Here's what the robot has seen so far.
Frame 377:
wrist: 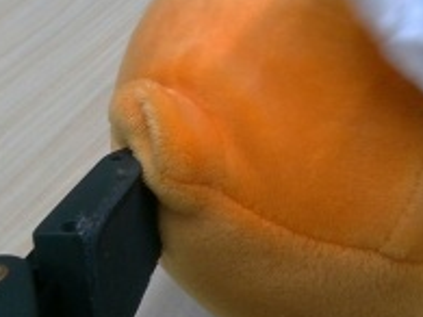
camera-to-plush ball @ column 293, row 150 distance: 78 millimetres
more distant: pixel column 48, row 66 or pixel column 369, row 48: pixel column 48, row 66
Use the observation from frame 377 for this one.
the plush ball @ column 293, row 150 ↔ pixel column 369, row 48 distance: 21 millimetres
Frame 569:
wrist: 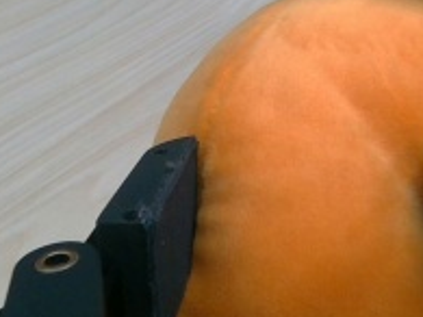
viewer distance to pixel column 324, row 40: 95 millimetres
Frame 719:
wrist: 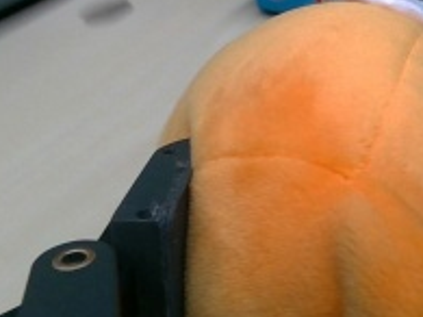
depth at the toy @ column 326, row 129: 80 millimetres
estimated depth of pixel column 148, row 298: 75 millimetres
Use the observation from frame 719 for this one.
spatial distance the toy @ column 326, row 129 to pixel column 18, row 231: 229 millimetres
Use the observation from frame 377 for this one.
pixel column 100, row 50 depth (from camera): 267 millimetres
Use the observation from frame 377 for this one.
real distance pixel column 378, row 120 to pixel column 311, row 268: 27 millimetres
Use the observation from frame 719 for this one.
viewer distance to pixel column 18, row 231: 268 millimetres
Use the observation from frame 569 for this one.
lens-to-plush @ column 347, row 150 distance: 88 millimetres
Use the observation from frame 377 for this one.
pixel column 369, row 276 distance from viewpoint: 86 millimetres
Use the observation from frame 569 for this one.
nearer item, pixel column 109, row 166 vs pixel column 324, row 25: pixel column 324, row 25
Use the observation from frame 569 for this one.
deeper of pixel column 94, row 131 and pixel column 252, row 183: pixel column 94, row 131
